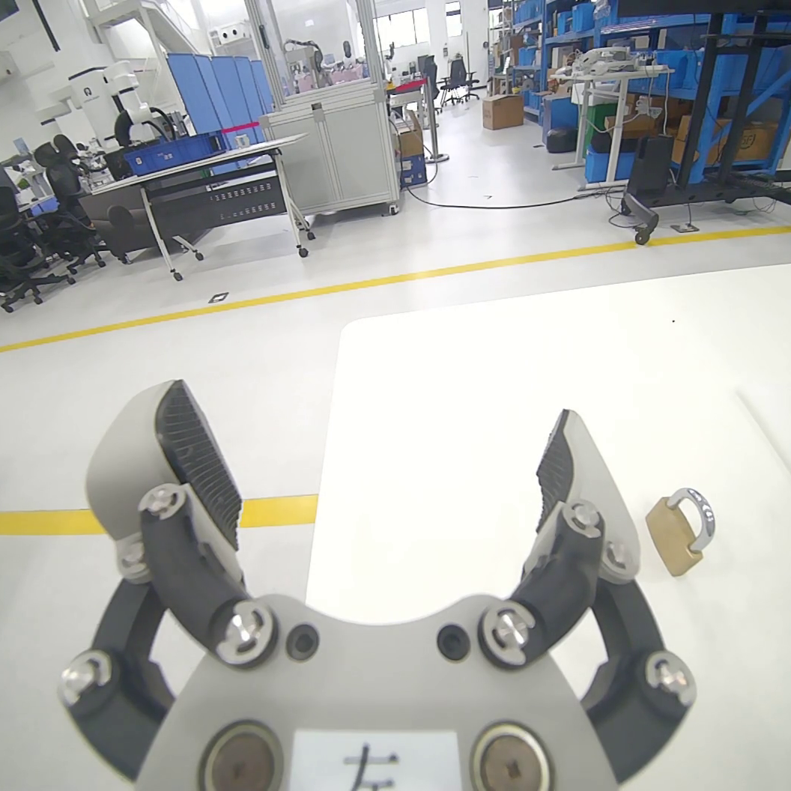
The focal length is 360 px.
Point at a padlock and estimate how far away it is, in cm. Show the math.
Location: (681, 537)
Edges: (667, 497), (700, 560)
Span in the image = √((700 - 667)² + (560 - 497)²) = 71 px
Real span ≈ 4.3 cm
Distance = focal length × real span / span in the image = 360 × 4.3 / 71 = 21.8 cm
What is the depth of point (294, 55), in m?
2.458
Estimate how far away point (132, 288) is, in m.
2.866
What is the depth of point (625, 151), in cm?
256.7
